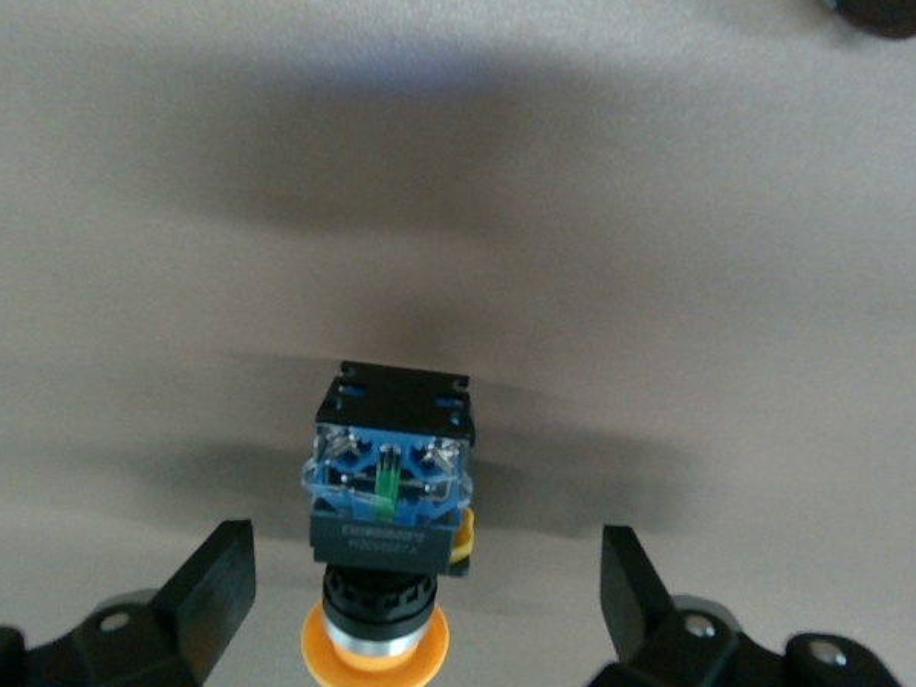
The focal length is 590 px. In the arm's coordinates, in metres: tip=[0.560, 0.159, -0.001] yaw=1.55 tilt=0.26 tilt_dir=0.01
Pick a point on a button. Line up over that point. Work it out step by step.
Button: at (389, 520)
Where the gripper would land: (432, 537)
Error right in the picture ≈ -0.008 m
Error up in the picture ≈ 0.026 m
Picture right, in the arm's axes = (cos(yaw), sin(yaw)) = (cos(1.55), sin(1.55)) = (0.021, 1.000)
Picture up, in the arm's axes = (-sin(yaw), cos(yaw)) = (-1.000, 0.021)
Move = error right · picture right + error up · picture up = -0.008 · (0.021, 1.000) + 0.026 · (-1.000, 0.021) = (-0.026, -0.007) m
Target = tip + move = (0.560, 0.159) + (-0.026, -0.007) = (0.534, 0.152) m
Length of the move = √((-0.026)² + (-0.007)²) = 0.027 m
Lined up already (within 0.02 m)? 0.027 ≥ 0.02, so no
